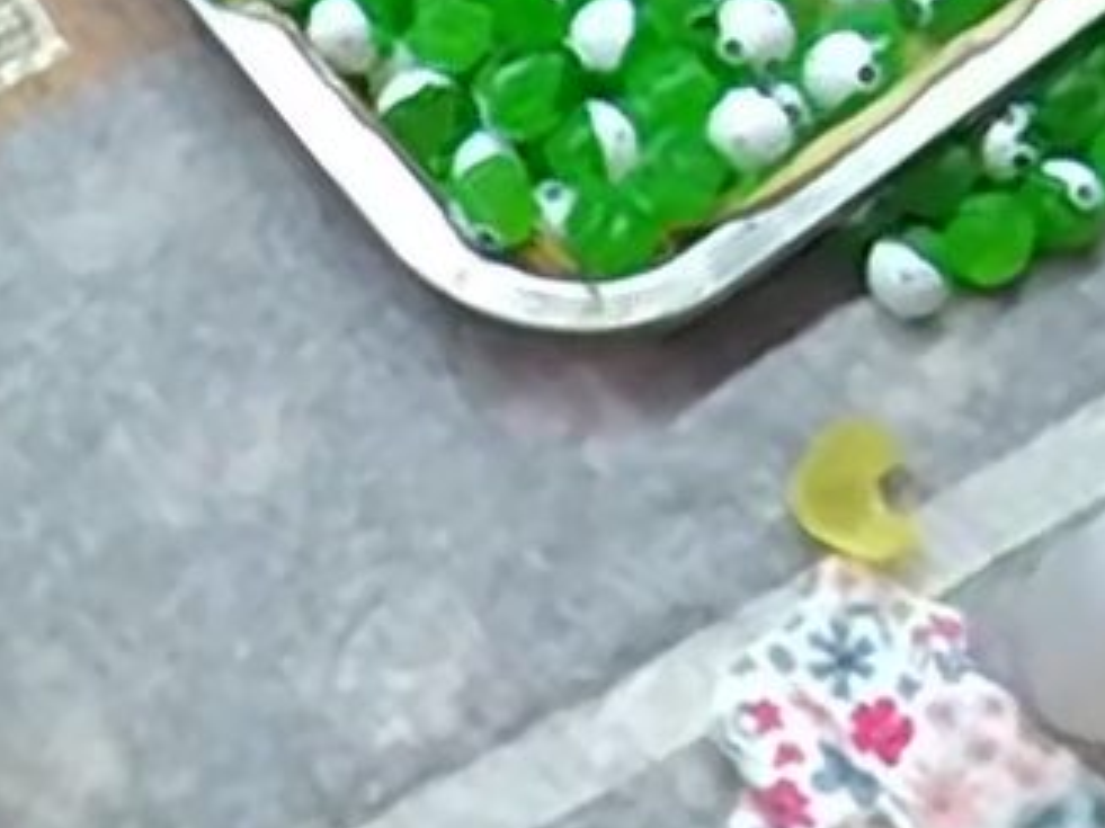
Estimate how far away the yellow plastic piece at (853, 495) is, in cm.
38.9
